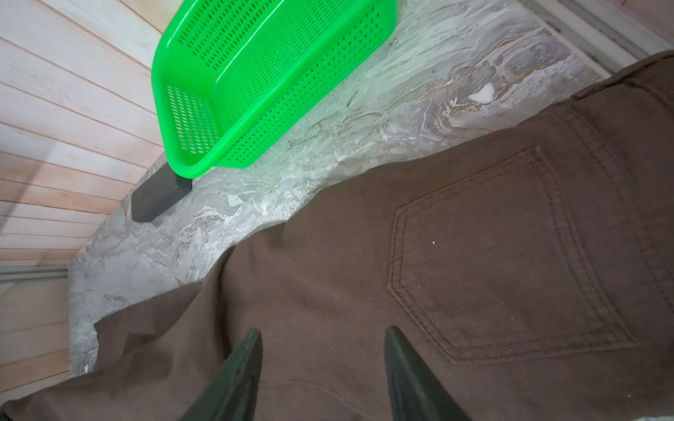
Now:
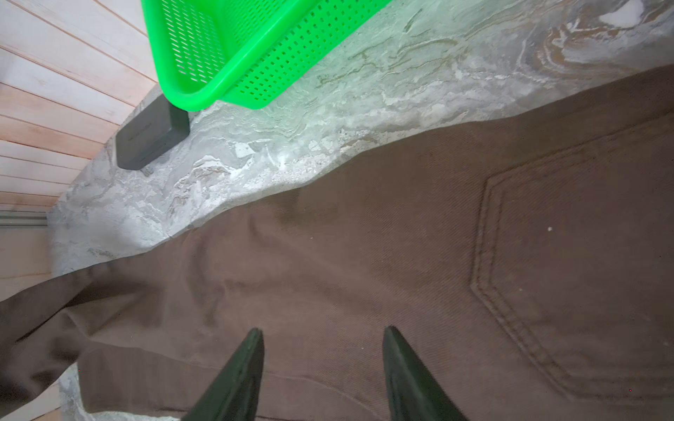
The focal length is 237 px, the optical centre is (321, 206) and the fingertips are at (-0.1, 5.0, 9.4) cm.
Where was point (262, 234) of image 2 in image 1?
[258, 260]
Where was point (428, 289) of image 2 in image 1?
[362, 292]
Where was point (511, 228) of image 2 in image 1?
[410, 243]
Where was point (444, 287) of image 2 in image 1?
[372, 289]
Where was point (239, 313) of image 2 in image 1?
[241, 330]
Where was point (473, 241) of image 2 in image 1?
[388, 254]
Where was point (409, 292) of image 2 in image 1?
[351, 295]
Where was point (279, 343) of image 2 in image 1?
[270, 353]
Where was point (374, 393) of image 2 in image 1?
[340, 384]
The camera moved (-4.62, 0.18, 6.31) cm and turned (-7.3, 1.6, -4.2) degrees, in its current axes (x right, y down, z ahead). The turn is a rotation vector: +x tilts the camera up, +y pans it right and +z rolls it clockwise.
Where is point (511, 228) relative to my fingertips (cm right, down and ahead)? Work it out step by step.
Match in image 1: (410, 243)
Lens distortion: small
Without the rotation = (410, 243) rotated by (7.3, -1.6, 4.2) degrees = (400, 218)
Shift in x = 400 − 511 = -111 px
Pixels from centre = 400 − 321 = 79 px
Depth = (focal length × move right − pixels from centre × move ahead) ÷ shift = (237 × (-4.62) − 79 × 6.31) ÷ (-111) = (-1094.94 − 498.49) ÷ (-111) = -1593.43 ÷ (-111) = 14.4 cm
Right of the camera ≈ 11.7 cm
Down from the camera ≈ 1.2 cm
Offset = (right, down, depth) − fingertips = (11.7, 1.2, 14.4) − (-0.1, 5.0, 9.4) = (11.8, -3.8, 5.0) cm
Would the fingertips close on that exact spot? no
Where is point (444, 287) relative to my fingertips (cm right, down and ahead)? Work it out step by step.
Match in image 1: (372, 289)
Lens distortion: small
Without the rotation = (372, 289) rotated by (7.3, -1.6, 4.2) degrees = (359, 259)
Shift in x = 359 − 444 = -85 px
Pixels from centre = 359 − 321 = 38 px
Depth = (focal length × move right − pixels from centre × move ahead) ÷ shift = (237 × (-4.62) − 38 × 6.31) ÷ (-85) = (-1094.94 − 239.78) ÷ (-85) = -1334.72 ÷ (-85) = 15.7 cm
Right of the camera ≈ 8.3 cm
Down from the camera ≈ 5.0 cm
Offset = (right, down, depth) − fingertips = (8.3, 5.0, 15.7) − (-0.1, 5.0, 9.4) = (8.4, 0.0, 6.3) cm
Would the fingertips close on that exact spot? no
